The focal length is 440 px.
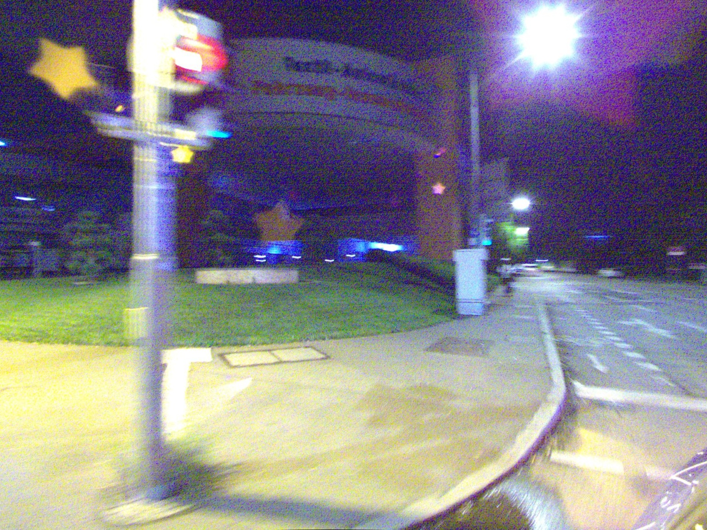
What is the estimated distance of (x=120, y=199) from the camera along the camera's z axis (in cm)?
5262

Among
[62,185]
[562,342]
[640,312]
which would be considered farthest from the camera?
[62,185]

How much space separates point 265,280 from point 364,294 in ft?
9.29

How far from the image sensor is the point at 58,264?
17.7 m

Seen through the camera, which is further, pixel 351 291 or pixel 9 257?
pixel 9 257

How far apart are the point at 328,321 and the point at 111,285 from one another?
832cm

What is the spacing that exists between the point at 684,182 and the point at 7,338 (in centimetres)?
5786

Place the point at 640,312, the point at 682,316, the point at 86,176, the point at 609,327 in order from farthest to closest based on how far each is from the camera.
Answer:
the point at 86,176 → the point at 640,312 → the point at 682,316 → the point at 609,327

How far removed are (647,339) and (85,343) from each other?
10.6 m

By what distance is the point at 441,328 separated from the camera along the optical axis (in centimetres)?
951

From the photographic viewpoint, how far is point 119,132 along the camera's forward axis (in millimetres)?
2722

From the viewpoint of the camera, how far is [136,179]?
55066 mm

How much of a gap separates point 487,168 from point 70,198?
5894cm

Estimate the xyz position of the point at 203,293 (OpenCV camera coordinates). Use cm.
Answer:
(-352, 64, 1014)

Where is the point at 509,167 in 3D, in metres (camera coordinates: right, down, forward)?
(6.23, -3.78, 17.89)

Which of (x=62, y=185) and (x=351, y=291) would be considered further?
(x=62, y=185)

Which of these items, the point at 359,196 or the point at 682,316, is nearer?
the point at 682,316

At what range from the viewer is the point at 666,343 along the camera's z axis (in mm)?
8725

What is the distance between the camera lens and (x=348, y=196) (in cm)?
6078

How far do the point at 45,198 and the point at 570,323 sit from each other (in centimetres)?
5137

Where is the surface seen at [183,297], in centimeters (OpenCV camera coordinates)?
(-384, 71, 975)

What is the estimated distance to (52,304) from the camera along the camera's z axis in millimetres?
10011

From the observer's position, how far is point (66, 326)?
785cm
